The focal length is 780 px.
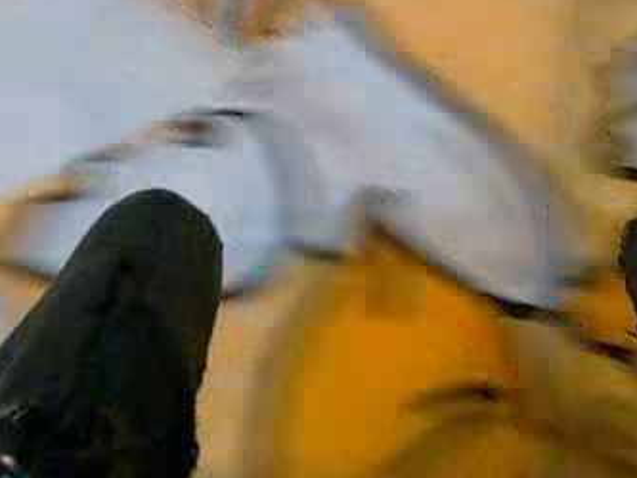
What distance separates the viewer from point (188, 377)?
8.7cm

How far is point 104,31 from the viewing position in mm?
417

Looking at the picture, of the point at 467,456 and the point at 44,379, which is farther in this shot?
the point at 467,456

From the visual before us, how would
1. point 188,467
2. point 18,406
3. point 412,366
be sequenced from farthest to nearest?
point 412,366 > point 188,467 > point 18,406

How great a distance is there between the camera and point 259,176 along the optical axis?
33.0 centimetres

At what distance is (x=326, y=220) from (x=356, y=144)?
0.122 ft

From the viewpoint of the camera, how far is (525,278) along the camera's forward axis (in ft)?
0.988

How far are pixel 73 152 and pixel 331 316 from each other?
142mm

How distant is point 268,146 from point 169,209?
24.0 cm

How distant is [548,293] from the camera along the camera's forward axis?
305mm

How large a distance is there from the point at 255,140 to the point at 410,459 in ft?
0.479

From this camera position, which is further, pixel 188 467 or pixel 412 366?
pixel 412 366

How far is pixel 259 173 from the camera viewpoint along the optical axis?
33.1 centimetres

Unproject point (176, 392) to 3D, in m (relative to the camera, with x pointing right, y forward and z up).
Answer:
(-0.014, 0.082, -0.016)

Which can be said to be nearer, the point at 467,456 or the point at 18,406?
the point at 18,406

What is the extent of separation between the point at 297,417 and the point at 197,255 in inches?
7.92

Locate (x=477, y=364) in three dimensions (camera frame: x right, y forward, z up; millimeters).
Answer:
(60, 298, -47)

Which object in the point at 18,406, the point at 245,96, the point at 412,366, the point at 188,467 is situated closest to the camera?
the point at 18,406

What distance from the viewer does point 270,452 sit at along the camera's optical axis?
288 millimetres

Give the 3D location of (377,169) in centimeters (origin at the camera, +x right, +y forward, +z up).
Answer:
(2.4, 31.8, 2.8)

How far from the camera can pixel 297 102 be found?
346 mm

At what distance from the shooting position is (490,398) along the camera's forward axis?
0.987ft

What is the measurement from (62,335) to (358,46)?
0.298 meters
